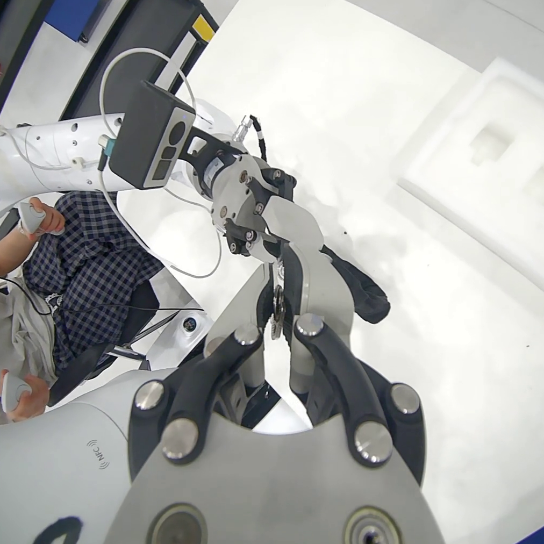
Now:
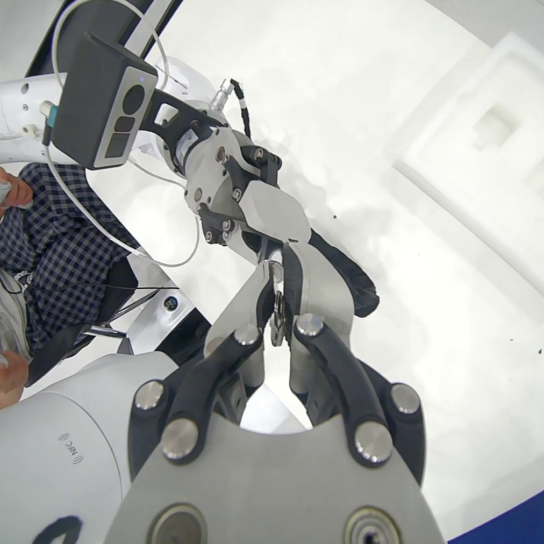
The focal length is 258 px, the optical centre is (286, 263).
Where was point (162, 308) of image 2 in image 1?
[181, 329]
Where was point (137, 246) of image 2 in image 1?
[161, 268]
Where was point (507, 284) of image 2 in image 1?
[517, 290]
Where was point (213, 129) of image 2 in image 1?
[236, 156]
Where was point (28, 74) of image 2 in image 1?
[63, 116]
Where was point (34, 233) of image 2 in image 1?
[66, 257]
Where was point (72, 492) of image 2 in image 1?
[97, 497]
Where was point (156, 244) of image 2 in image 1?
[181, 261]
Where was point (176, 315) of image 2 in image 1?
[195, 336]
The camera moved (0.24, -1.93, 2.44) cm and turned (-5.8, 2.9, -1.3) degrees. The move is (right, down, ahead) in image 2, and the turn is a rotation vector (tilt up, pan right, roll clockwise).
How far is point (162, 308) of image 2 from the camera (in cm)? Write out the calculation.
In image 1: (181, 329)
Lens distortion: small
Corrected for the turn = (181, 329) rotated by (5.8, -2.9, 1.3) degrees = (167, 300)
Shift in y = 300 - 308 = -8 px, too small to triangulate
Depth ≈ 79.8 cm
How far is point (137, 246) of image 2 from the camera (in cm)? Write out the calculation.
In image 1: (161, 268)
Lens distortion: small
Corrected for the turn = (161, 268) rotated by (5.8, -2.9, 1.3) degrees = (144, 239)
Shift in x = 144 - 137 = 7 px, too small to triangulate
Depth ≈ 77.0 cm
